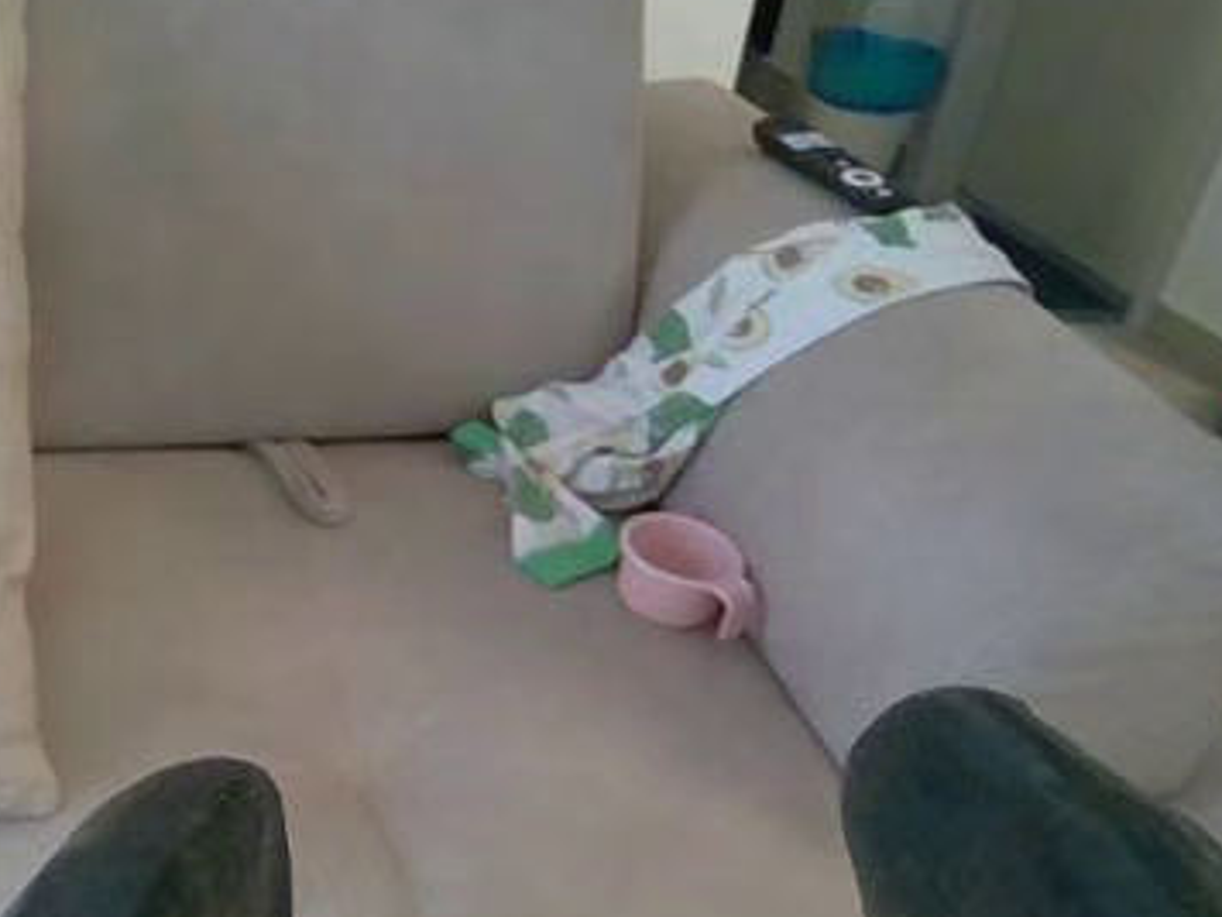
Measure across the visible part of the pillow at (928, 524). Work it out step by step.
Physical size ~ 34.1 cm
Opposite edges: (752, 395), (1217, 737)
Size in pixels = sqrt((1217 - 752)**2 + (737 - 395)**2) = 577 px
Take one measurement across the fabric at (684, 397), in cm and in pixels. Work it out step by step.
Physical size ~ 38.2 cm
Opposite edges: (509, 514), (960, 213)
Size in pixels = sqrt((960 - 509)**2 + (514 - 213)**2) = 542 px
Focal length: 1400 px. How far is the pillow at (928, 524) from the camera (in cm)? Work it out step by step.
Depth = focal length * physical size / size in pixels = 1400 * 34.1 / 577 = 82.7 cm
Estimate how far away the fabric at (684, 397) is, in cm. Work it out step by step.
Depth = focal length * physical size / size in pixels = 1400 * 38.2 / 542 = 98.7 cm
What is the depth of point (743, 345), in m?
0.928
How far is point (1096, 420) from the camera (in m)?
0.809
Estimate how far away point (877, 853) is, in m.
0.102
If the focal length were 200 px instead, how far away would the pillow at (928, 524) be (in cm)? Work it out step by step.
Depth = focal length * physical size / size in pixels = 200 * 34.1 / 577 = 11.8 cm
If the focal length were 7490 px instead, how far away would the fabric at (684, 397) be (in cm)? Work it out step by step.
Depth = focal length * physical size / size in pixels = 7490 * 38.2 / 542 = 527.9 cm
